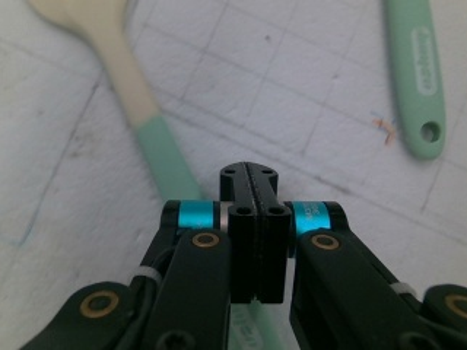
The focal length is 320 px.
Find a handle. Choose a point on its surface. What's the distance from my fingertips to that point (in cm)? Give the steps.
Where the fingertips would meet: at (241, 195), depth ~ 11.4 cm
Handle: at (415, 63), depth ~ 11.0 cm
Forward = object depth - fingertip depth = 11.0 - 11.4 = -0.4 cm
Right of the fingertips ~ 6.1 cm
Down from the fingertips ~ -4.7 cm
Distance = sqrt(forward**2 + right**2 + down**2) = sqrt((-0.4)**2 + 6.1**2 + (-4.7)**2) = 7.7 cm
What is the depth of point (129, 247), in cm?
11.1
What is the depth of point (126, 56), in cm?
11.4
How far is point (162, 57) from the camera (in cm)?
11.5
